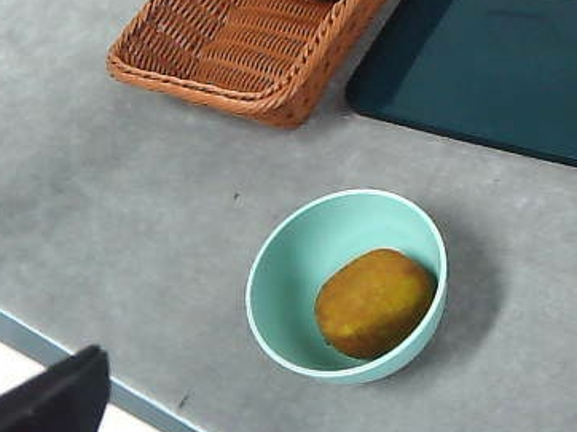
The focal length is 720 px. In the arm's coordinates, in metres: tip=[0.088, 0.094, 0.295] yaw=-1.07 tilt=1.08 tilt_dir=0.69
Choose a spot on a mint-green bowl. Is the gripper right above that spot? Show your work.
Mint-green bowl: at (348, 223)
Going straight down, the gripper lands: below the image
Gap right in the image ≈ -0.098 m
Gap up in the image ≈ 0.217 m
Image right, in the arm's axes = (cos(yaw), sin(yaw)) = (cos(-1.07), sin(-1.07)) = (0.480, -0.877)
Image up, in the arm's axes = (-sin(yaw), cos(yaw)) = (0.877, 0.480)
Move = gap right × image right + gap up × image up = -0.098 × (0.480, -0.877) + 0.217 × (0.877, 0.480) = (0.143, 0.190) m
Goal = tip + move = (0.088, 0.094) + (0.143, 0.190) = (0.231, 0.284) m
Distance to move = √(0.143² + 0.190²) = 0.238 m
Lined up (within 0.02 m)? 0.238 ≥ 0.02, so no
